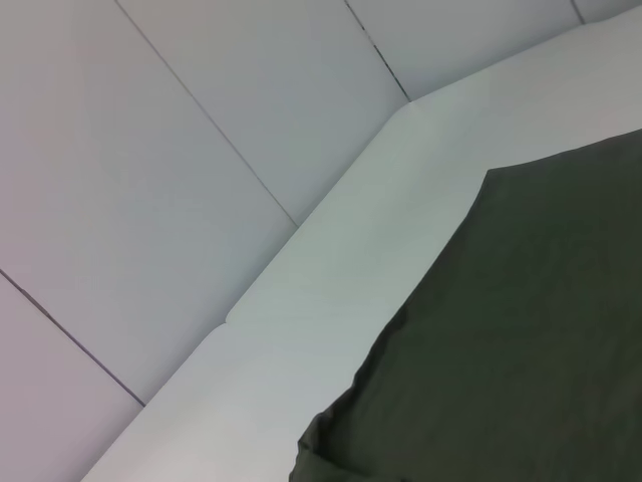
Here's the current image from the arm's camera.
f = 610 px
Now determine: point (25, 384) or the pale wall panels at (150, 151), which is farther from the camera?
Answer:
the pale wall panels at (150, 151)
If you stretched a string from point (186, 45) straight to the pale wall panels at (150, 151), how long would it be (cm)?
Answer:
~18.1 centimeters
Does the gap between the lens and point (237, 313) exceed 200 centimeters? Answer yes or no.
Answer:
no
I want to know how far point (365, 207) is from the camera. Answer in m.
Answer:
~0.910 meters
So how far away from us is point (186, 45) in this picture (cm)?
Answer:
~95.5 centimeters
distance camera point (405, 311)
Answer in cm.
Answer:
~59.7 centimeters
